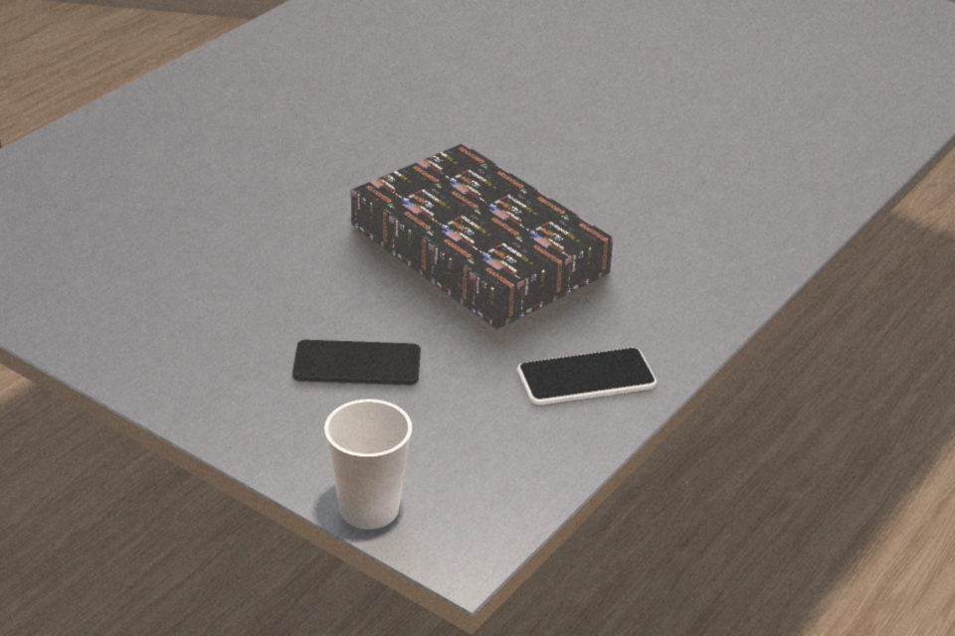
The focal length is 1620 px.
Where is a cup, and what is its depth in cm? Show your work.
Position in the image: (368, 474)
Endpoints: (353, 525), (372, 400)
Apparent size = √((372 − 353)² + (525 − 400)²) = 126 px
Actual size ≈ 12.9 cm
Distance = focal length × actual size / apparent size = 1620 × 12.9 / 126 = 165.9 cm
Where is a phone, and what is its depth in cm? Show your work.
Position in the image: (357, 362)
Endpoints: (295, 359), (419, 364)
Apparent size = √((419 − 295)² + (364 − 359)²) = 124 px
Actual size ≈ 14.3 cm
Distance = focal length × actual size / apparent size = 1620 × 14.3 / 124 = 186.8 cm
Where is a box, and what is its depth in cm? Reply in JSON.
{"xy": [481, 234], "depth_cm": 199.3}
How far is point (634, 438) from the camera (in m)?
1.78
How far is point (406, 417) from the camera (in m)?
1.62
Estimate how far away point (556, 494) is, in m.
1.70
